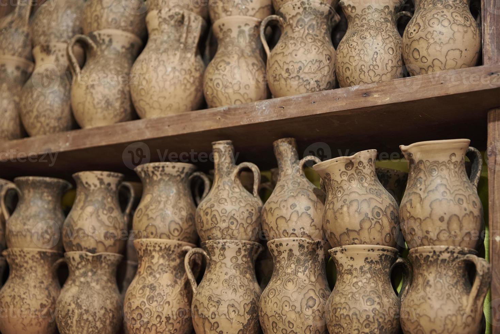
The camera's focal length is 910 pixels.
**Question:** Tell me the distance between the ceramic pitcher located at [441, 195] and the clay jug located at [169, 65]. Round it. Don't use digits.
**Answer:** two feet

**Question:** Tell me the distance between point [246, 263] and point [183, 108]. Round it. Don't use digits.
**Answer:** one foot

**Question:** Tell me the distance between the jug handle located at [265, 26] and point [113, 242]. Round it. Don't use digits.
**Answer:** two feet

